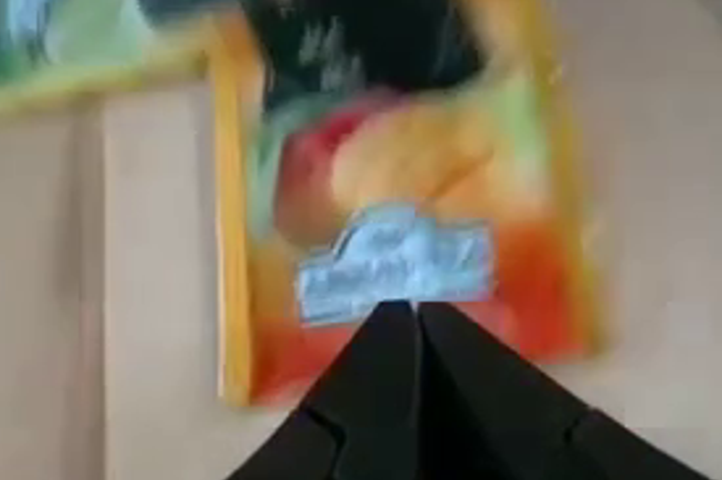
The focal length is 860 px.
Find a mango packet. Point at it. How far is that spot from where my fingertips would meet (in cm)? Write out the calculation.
Where the fingertips would meet: at (428, 332), depth ≈ 10.9 cm
Mango packet: at (397, 195), depth ≈ 14.4 cm
Ahead = object depth - fingertip depth = 14.4 - 10.9 = 3.5 cm
Right of the fingertips ≈ -0.2 cm
Down from the fingertips ≈ -1.7 cm
Straight-line distance = sqrt(ahead^2 + right^2 + down^2) = sqrt(3.5^2 + (-0.2)^2 + (-1.7)^2) = 3.9 cm
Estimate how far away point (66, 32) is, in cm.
19.4
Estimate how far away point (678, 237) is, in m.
0.129
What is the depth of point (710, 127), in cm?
13.4
